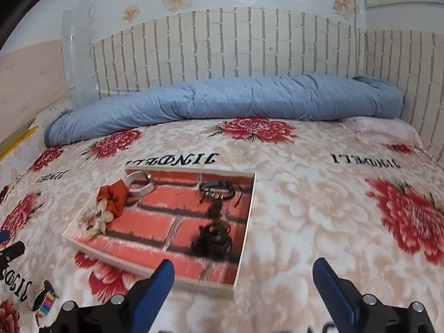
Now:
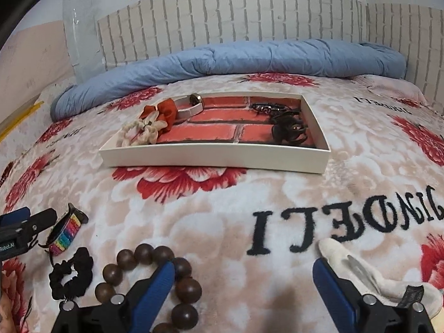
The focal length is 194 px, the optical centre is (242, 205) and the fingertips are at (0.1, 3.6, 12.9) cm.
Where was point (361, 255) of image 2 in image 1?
out of view
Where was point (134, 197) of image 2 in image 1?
[86, 289]
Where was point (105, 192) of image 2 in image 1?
[69, 275]
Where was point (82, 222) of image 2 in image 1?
[54, 297]
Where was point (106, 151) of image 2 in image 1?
[67, 239]
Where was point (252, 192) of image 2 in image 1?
[162, 312]
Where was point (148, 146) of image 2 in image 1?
[94, 246]
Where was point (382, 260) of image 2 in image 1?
out of view
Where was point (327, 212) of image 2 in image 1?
out of view
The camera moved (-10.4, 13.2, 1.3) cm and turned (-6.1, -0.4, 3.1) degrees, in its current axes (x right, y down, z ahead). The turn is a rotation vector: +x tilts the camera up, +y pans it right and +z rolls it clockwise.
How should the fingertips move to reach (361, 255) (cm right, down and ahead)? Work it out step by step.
In image 1: out of view, so can't triangulate
Estimated depth ≈ 14.4 cm
Right of the camera ≈ 10.4 cm
Down from the camera ≈ 4.4 cm
Offset = (right, down, depth) - fingertips = (10.4, 4.4, 14.4) - (0.1, 3.6, 12.9) = (10.3, 0.8, 1.5) cm
Between the fingers? no
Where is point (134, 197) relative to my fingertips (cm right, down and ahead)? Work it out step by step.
In image 1: (86, 289)
Lens distortion: too large to triangulate
Estimated depth ≈ 21.0 cm
Right of the camera ≈ -13.2 cm
Down from the camera ≈ -1.0 cm
Offset = (right, down, depth) - fingertips = (-13.2, -1.0, 21.0) - (0.1, 3.6, 12.9) = (-13.3, -4.6, 8.1) cm
Between the fingers? no
